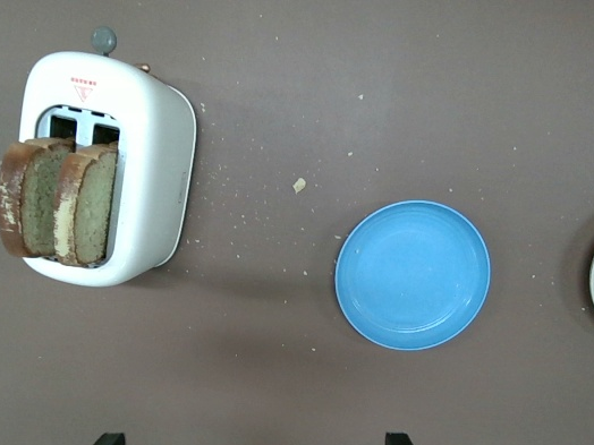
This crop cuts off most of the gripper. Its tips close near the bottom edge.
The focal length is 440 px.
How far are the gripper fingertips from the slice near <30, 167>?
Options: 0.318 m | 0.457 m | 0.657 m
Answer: 0.318 m
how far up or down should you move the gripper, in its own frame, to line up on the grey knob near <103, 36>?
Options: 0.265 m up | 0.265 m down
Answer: 0.265 m up
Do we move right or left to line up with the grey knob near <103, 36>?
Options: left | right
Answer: left
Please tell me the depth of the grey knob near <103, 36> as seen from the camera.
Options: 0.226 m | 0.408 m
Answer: 0.408 m
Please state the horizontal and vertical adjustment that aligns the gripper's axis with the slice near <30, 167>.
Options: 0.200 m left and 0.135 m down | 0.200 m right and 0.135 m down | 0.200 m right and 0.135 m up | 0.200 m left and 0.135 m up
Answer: 0.200 m left and 0.135 m up
